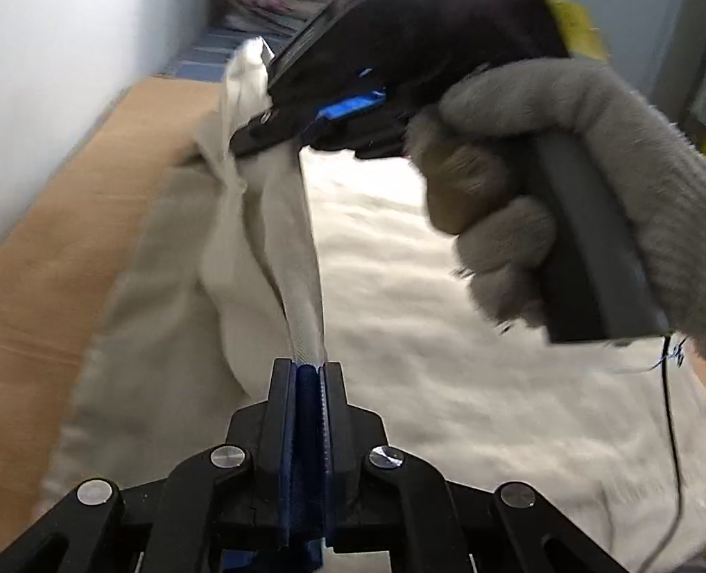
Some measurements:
**Could you figure out which of pixel (10, 312) and pixel (627, 49) is farther away? Tell me briefly.**
Comparing how far pixel (10, 312) and pixel (627, 49) are from the camera, the farther is pixel (627, 49).

**distance camera pixel (163, 145)
Tell me briefly.**
The depth of pixel (163, 145) is 433 mm.

**Need the farther of pixel (137, 393) and pixel (46, 273) from the camera. Tell me briefly.**
Between pixel (137, 393) and pixel (46, 273), the greater distance from the camera belongs to pixel (46, 273).

**What's the depth to pixel (592, 356)? Tell me briefly.**
Pixel (592, 356) appears at a camera distance of 338 mm.

**how far away is pixel (496, 410) from pixel (592, 356)
Tell me briefly.**
From pixel (592, 356) to pixel (496, 410) it is 130 mm.

**How far does pixel (496, 410) lie from the point of view of this shot? Tell me briefly.**
In this image, the depth of pixel (496, 410) is roughly 282 mm.

